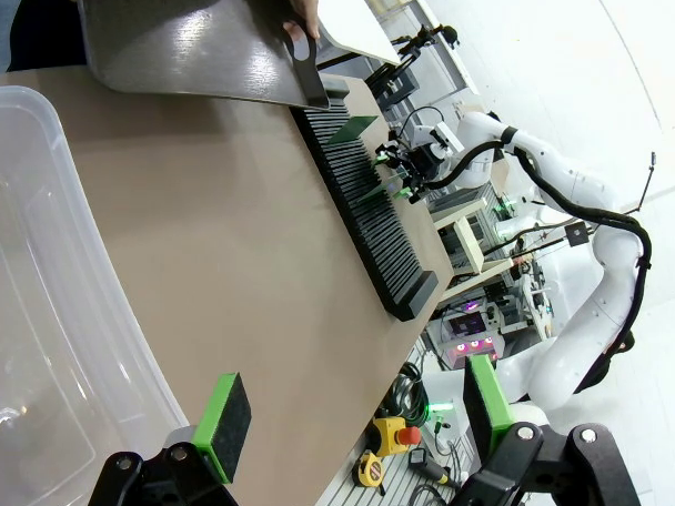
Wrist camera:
> What depth does the camera see the point at x=430, y=280 at?
A) 5.5 feet
B) 10.7 feet
C) 2.9 feet
C
> From where this photo was taken, how far away is the point at x=422, y=98?
A) 9.0 feet
B) 13.2 feet
A
> Which is nearer to us in this shot, the point at x=72, y=280 or the point at x=373, y=141?
A) the point at x=373, y=141
B) the point at x=72, y=280
B
> How far is the point at x=578, y=87 from the point at x=72, y=280?
A) 10.4 feet
B) 5.7 feet
C) 3.1 feet
D) 1.7 feet
A
> From the camera, how far is the point at x=578, y=87?
A) 14.6 feet
B) 7.9 feet
C) 4.3 feet
D) 2.3 feet
B
> Where along the depth axis is the point at x=513, y=100, counting from the camera?
A) 13.3 feet
B) 5.7 feet
C) 8.7 feet
D) 20.4 feet
C
